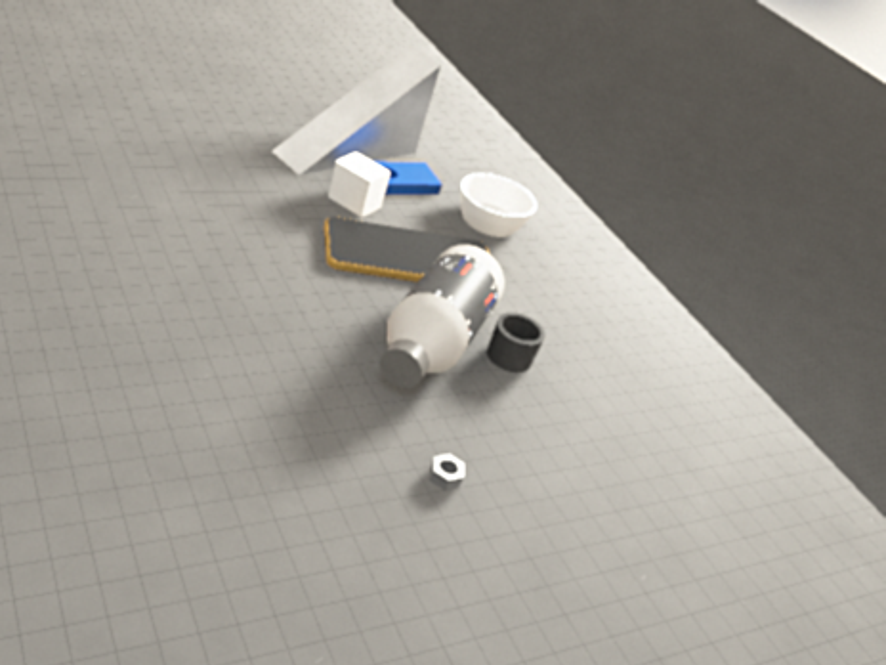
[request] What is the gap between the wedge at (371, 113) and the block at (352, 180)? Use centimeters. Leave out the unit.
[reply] 3
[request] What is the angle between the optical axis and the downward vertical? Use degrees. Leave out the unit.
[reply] 55
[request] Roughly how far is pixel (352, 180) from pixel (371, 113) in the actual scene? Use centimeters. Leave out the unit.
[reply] 9
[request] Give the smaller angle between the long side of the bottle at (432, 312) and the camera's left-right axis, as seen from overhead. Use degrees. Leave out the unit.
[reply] 69
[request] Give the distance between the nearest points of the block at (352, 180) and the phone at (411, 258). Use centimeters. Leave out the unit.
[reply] 2
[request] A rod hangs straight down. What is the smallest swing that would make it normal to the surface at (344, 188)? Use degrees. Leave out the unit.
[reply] 90
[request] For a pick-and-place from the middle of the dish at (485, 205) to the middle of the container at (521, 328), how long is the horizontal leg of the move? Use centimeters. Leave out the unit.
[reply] 20
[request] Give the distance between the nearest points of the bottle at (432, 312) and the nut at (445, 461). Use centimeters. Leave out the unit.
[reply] 5
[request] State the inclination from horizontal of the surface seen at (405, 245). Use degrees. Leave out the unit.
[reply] 0
